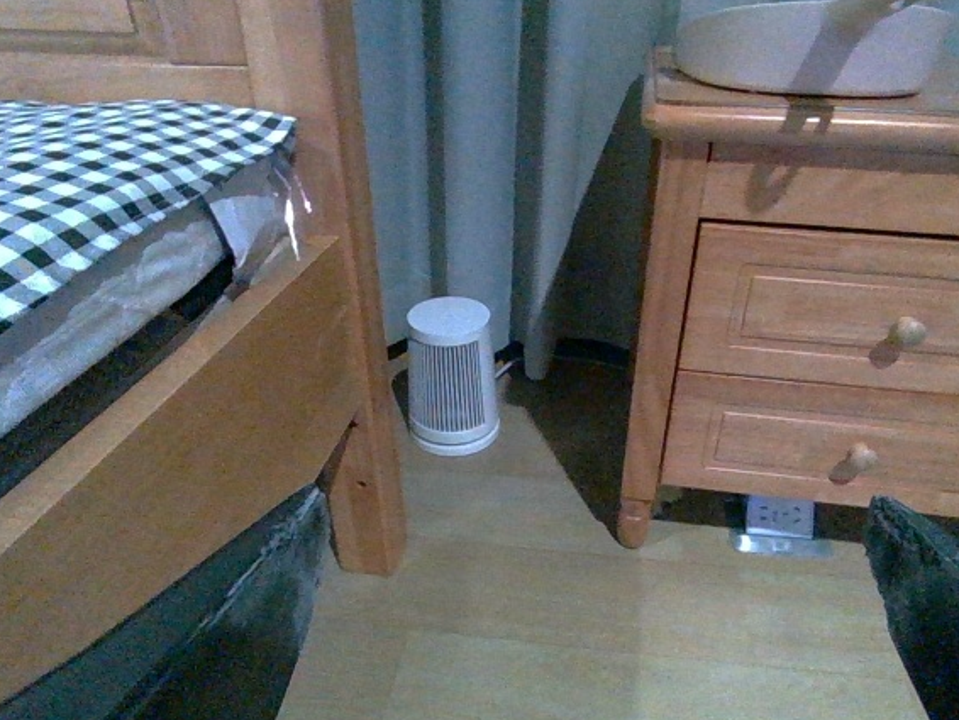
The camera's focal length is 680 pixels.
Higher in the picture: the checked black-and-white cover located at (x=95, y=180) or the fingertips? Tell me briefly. The checked black-and-white cover located at (x=95, y=180) is higher in the picture.
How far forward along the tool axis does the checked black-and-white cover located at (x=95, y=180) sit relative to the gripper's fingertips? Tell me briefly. Looks like 25 centimetres.
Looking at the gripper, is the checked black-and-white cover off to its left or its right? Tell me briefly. Left, I think.
